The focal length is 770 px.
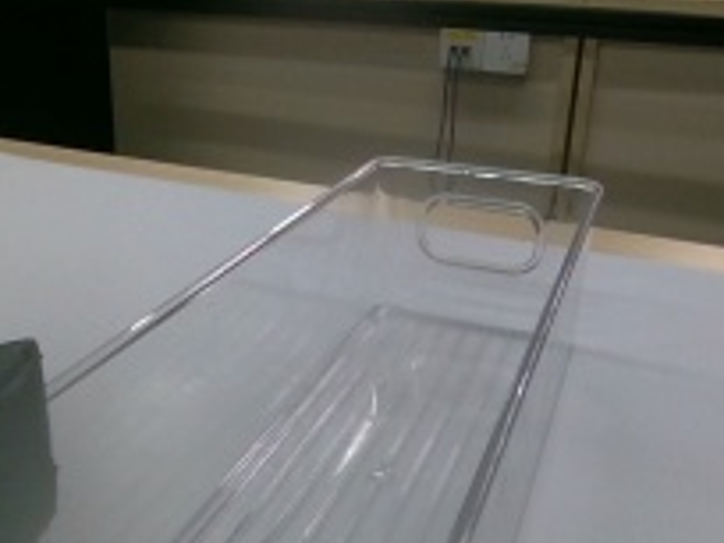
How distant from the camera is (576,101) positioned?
4.886ft

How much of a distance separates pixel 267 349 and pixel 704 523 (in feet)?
0.501

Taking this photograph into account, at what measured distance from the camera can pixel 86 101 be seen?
147.5cm

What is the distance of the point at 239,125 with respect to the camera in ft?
5.722

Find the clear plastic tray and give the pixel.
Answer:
(363, 424)

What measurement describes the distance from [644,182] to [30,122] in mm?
1152

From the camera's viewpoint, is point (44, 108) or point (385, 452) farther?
point (44, 108)

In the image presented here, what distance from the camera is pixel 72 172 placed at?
55.9 cm

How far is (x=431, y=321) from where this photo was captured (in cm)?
35.6

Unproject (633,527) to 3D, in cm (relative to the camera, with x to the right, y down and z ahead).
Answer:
(8.4, 7.9, 23.5)

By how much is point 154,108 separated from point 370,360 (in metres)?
1.613

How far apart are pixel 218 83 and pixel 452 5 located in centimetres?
64.5

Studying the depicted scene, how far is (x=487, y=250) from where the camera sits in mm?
342

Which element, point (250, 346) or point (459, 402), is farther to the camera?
point (459, 402)

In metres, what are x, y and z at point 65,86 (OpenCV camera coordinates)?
(-0.550, -0.341, 1.439)

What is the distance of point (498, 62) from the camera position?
4.858 feet

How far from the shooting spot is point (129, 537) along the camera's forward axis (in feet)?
0.696

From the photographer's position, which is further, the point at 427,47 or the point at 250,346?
the point at 427,47
